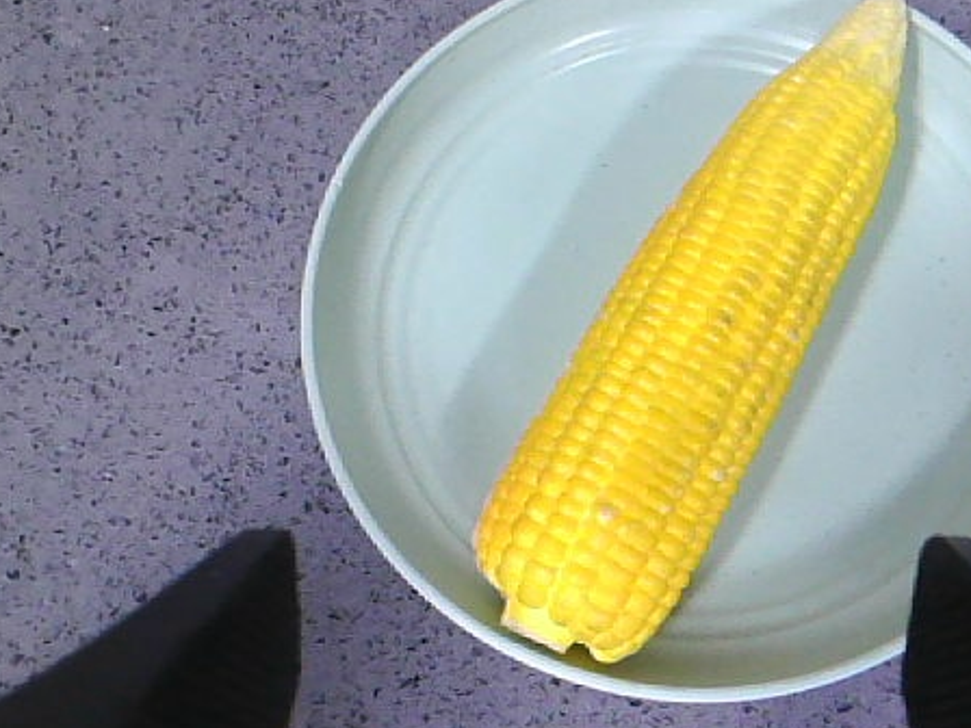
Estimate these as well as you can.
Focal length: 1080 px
The side of the gripper that the pale green plate located at (352,289) is on is the left.
The forward offset of the pale green plate located at (352,289) from the gripper's fingertips along the approach axis is 6.3 in.
